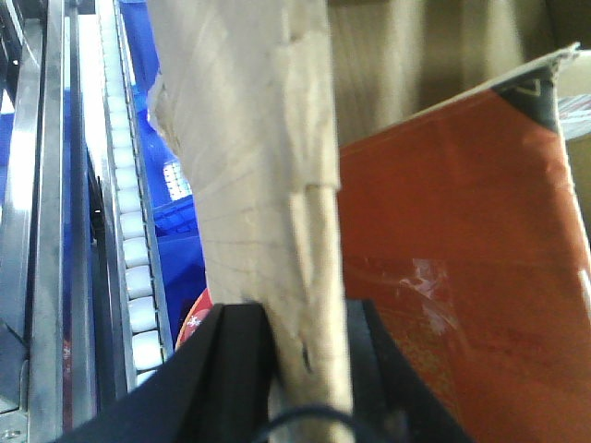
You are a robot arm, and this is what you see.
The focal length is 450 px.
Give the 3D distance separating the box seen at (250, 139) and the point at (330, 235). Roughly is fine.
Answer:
roughly 3 centimetres
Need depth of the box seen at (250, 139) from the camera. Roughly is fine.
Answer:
roughly 10 centimetres
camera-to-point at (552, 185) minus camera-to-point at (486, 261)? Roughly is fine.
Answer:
roughly -3 centimetres
